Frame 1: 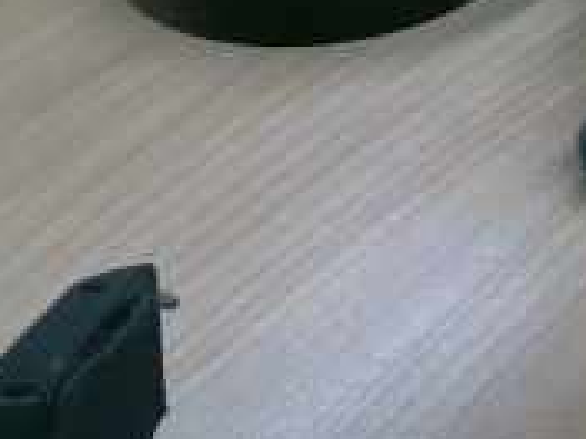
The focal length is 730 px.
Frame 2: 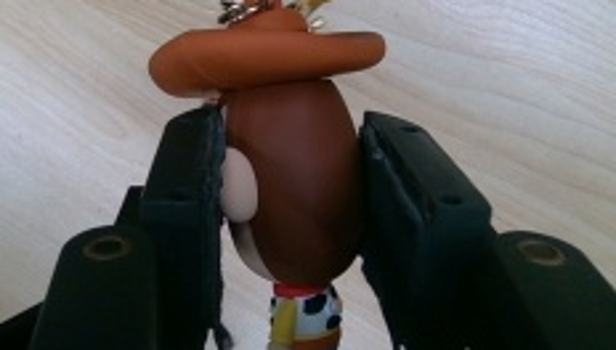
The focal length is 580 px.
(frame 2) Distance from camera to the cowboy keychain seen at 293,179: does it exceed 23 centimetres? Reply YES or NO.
NO
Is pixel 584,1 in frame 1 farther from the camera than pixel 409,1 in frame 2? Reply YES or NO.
NO
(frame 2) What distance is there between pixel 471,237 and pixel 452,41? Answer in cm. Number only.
23.2
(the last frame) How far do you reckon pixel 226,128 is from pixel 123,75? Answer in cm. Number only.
20.4
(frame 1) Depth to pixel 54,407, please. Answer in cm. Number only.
6.8
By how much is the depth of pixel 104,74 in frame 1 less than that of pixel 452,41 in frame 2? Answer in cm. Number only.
7.4
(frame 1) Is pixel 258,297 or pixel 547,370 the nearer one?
pixel 547,370
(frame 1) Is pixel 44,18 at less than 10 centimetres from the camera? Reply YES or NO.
NO
